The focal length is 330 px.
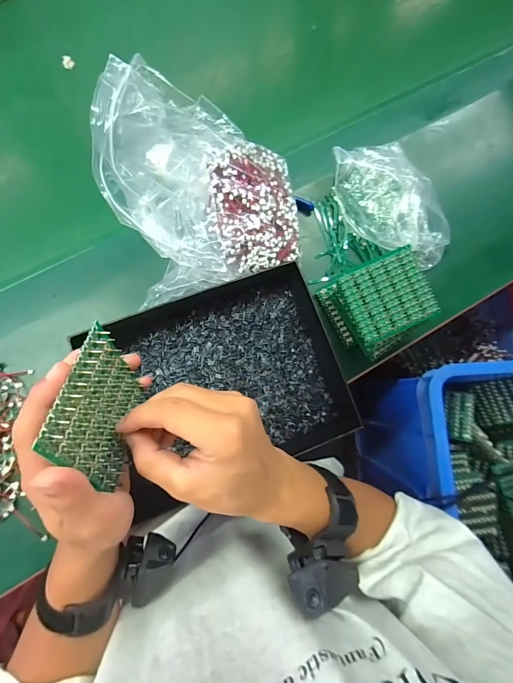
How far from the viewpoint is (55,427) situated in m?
0.167

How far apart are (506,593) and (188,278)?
1.282 feet

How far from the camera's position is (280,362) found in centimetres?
37.0

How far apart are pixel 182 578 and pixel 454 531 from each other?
0.874 ft

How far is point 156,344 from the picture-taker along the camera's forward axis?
1.166 ft

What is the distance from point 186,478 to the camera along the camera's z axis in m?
0.206

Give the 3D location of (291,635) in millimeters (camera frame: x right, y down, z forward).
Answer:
(25, 206, 230)

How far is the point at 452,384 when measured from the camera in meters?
0.674

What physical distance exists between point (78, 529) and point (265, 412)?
20.4 cm

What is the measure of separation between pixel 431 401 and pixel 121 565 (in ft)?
1.382

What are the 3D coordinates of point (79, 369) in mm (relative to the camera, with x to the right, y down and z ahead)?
(-101, 16, 187)

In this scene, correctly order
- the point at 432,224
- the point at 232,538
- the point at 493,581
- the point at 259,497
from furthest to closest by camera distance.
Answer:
the point at 432,224
the point at 232,538
the point at 493,581
the point at 259,497

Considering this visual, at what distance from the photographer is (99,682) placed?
23.7cm

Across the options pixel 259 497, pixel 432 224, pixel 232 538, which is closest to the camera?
pixel 259 497

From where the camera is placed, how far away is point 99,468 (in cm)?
20.7

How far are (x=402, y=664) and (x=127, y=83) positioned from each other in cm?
44.0

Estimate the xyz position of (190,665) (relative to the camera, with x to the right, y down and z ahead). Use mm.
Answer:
(-46, 225, 227)

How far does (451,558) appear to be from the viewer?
0.923 ft

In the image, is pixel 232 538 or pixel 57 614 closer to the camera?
pixel 57 614

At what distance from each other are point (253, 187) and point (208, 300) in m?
0.128

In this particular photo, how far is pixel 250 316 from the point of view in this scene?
0.369 meters

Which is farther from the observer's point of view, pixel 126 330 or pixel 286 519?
pixel 126 330

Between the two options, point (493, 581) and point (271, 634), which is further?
point (493, 581)
